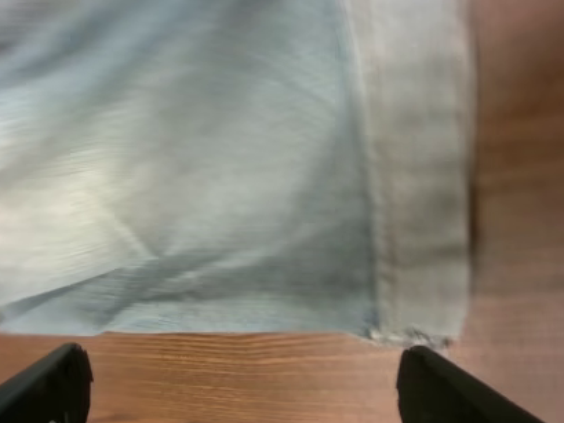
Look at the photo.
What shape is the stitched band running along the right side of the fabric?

a long, straight strip

Are the camera and the spot at x=404, y=138 less than 300 millimetres apart?

Yes

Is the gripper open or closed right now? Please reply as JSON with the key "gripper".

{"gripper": "open"}

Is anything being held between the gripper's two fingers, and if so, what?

nothing is held

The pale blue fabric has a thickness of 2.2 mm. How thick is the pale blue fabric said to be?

2.2 mm

